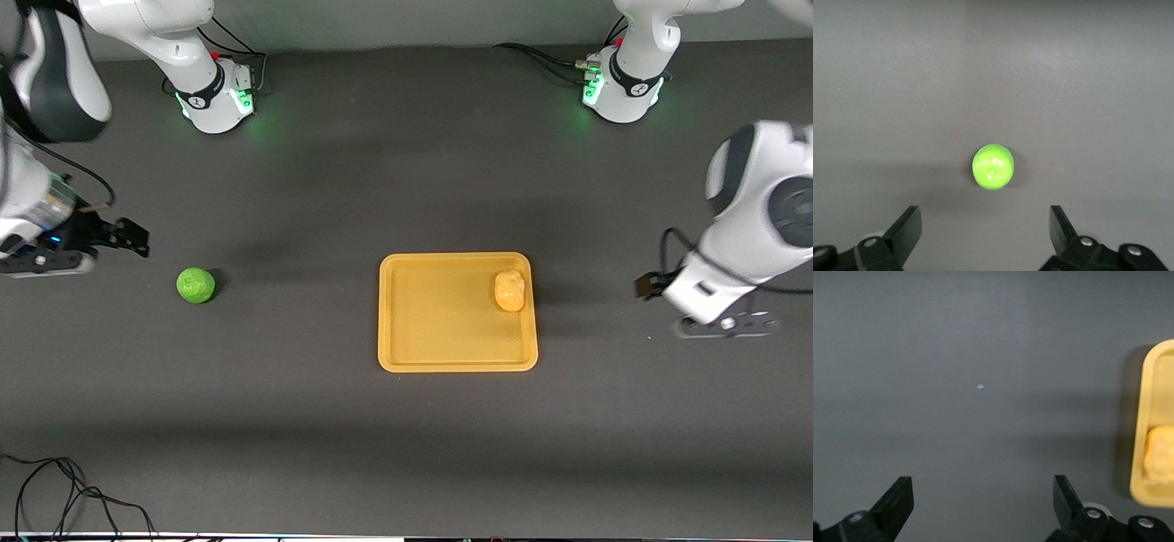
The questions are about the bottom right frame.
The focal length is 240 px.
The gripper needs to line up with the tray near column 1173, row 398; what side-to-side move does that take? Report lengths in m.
0.284 metres right
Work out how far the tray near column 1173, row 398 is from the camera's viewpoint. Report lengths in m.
0.376 metres
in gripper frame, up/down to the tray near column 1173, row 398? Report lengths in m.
0.047 metres up
